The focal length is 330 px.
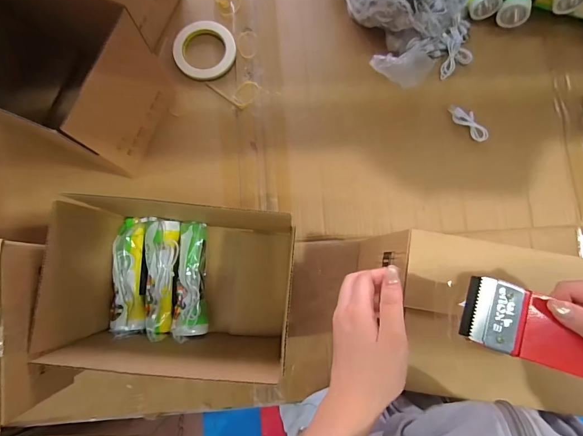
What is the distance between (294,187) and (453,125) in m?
0.31

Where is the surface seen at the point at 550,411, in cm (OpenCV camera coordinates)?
(28.4, 21.3, 36.4)

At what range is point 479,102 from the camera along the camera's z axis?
0.61 meters

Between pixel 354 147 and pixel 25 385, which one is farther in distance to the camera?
pixel 354 147

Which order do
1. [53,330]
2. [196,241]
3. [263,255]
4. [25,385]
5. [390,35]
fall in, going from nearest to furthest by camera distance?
[25,385], [53,330], [196,241], [263,255], [390,35]

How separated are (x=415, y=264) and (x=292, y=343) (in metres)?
0.27

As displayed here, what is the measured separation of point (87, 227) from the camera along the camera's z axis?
423 mm

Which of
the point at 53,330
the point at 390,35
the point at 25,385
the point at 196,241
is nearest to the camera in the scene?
the point at 25,385

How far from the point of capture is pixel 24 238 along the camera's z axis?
56.9cm

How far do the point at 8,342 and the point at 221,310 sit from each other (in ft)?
0.88

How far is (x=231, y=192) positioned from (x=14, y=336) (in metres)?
0.34

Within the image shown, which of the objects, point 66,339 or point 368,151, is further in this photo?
point 368,151

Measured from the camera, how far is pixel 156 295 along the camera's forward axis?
0.48 meters

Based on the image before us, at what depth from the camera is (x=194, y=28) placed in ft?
1.94

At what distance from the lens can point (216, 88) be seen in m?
0.60

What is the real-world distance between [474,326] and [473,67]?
21.97 inches

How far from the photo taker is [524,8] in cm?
60.9

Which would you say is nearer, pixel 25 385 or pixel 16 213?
pixel 25 385

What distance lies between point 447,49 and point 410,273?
479mm

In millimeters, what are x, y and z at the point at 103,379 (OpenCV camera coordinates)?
(-284, 244, 501)

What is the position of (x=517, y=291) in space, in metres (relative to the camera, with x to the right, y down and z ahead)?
(0.180, 0.059, 0.266)

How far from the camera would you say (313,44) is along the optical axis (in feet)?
2.02

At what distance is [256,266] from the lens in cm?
54.2
